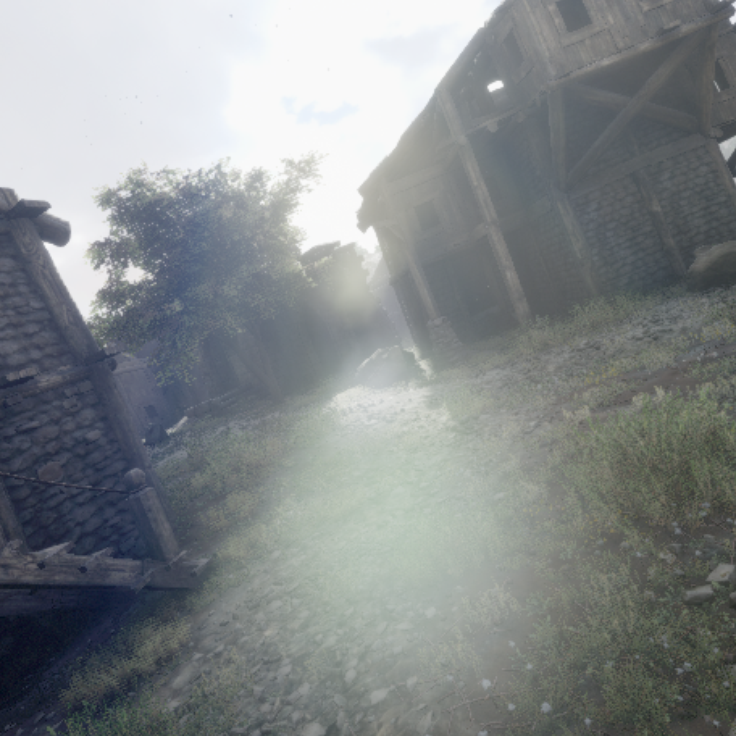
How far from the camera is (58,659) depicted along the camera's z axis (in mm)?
7086

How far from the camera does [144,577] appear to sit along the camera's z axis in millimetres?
6741

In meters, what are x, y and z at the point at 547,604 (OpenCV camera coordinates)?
(1.41, 1.84, 4.22)

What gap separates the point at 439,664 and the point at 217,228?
1920 cm

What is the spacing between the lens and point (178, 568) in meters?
7.29

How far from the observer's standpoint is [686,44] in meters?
13.7

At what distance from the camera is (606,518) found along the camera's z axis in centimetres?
475

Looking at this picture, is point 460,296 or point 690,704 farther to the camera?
point 460,296

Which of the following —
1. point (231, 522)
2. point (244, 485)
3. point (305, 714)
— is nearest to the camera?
point (305, 714)

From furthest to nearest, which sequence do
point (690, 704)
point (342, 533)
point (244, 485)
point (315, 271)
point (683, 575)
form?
point (315, 271), point (244, 485), point (342, 533), point (683, 575), point (690, 704)

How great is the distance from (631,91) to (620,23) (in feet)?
8.98

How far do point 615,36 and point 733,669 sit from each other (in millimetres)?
15534

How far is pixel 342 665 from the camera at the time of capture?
4562 millimetres

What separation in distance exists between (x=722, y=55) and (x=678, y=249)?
20.5 feet

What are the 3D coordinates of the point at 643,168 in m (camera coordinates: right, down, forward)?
(8.52, -6.21, 15.64)

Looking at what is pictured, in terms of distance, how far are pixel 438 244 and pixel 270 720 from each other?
16315 millimetres

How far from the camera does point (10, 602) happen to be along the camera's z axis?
23.7 ft

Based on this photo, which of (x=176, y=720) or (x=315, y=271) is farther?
(x=315, y=271)

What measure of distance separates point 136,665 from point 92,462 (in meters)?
4.35

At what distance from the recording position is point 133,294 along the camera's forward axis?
71.6 ft

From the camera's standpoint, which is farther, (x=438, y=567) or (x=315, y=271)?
(x=315, y=271)

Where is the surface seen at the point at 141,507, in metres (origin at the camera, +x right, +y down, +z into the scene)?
(-3.08, 1.87, 7.14)

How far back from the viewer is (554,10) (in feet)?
43.8
